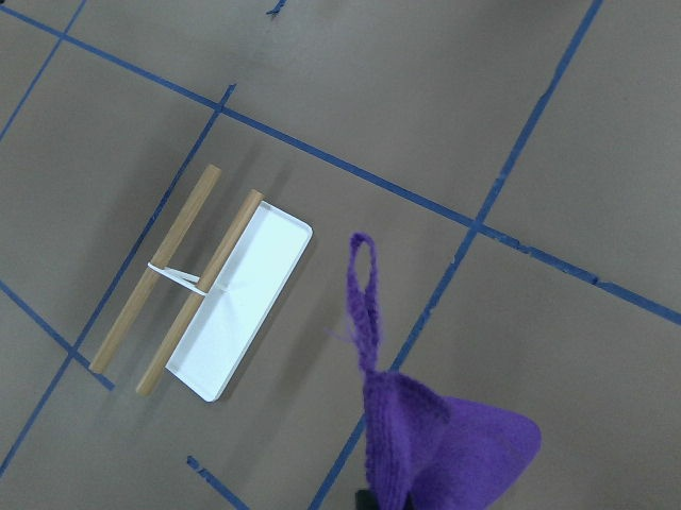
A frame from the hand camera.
1. Distance of the spot at pixel (364, 257) from the lens, in cm? Roughly is fine.
57 cm.
2. Judge whether the spot at pixel (356, 106) lies more than 150 cm away from the camera.
No.
3. Quick one: depth of the spot at pixel (6, 327), in cm? Roughly is fine.
75 cm.
